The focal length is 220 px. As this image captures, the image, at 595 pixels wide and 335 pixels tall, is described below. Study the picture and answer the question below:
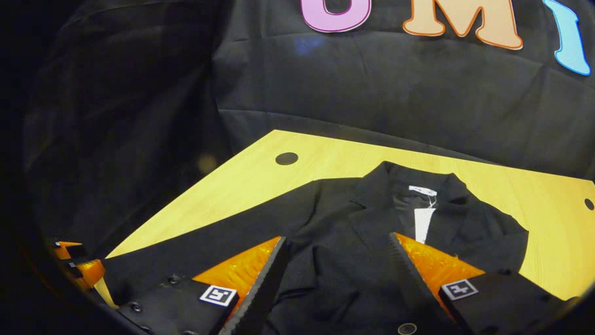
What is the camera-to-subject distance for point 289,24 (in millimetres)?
621

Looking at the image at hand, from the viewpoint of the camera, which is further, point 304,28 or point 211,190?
point 304,28

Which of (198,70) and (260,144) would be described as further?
(198,70)

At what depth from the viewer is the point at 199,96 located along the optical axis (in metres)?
0.841

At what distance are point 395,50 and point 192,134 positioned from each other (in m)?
0.864

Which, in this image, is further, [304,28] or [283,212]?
[304,28]

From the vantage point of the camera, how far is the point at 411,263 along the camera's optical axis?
94 mm

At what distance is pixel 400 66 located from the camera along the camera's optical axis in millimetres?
513

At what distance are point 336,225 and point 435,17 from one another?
64.7cm

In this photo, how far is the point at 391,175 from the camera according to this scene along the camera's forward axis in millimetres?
404

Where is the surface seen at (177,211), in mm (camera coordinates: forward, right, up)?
(384, -251, -99)

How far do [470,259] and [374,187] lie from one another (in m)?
0.220

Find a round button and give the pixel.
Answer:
(406, 330)

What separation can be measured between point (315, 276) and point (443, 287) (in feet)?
0.646

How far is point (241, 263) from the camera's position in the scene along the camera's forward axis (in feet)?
0.362

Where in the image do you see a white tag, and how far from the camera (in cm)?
(421,224), 28.8 cm

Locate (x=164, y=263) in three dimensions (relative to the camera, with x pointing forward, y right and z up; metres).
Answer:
(0.255, -0.216, -0.165)

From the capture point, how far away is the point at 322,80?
68.6cm

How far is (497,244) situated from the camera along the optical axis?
195 millimetres
